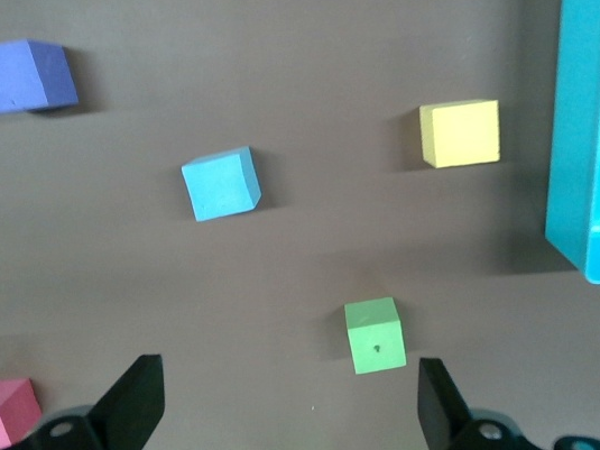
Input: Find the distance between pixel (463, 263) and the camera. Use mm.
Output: approximately 525mm
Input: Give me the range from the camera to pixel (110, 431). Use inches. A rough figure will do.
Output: approximately 5in
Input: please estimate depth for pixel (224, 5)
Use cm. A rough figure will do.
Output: approximately 45cm
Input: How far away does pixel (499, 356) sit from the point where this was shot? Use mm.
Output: approximately 560mm
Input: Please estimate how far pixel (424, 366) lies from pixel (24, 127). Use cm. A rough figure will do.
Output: approximately 53cm
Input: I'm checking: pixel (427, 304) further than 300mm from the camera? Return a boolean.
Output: true
